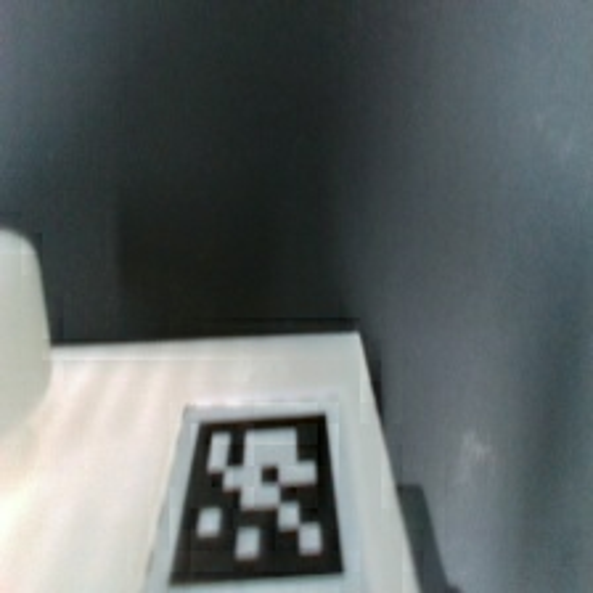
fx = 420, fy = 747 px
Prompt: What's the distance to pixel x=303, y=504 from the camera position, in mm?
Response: 60 millimeters

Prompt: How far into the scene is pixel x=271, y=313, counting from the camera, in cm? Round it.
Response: 8 centimeters

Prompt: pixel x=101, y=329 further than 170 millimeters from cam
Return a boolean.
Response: false

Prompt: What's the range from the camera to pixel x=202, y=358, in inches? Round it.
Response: 3 inches

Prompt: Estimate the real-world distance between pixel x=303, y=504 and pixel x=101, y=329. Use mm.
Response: 44 millimeters

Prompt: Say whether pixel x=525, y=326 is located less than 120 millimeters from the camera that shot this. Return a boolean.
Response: true

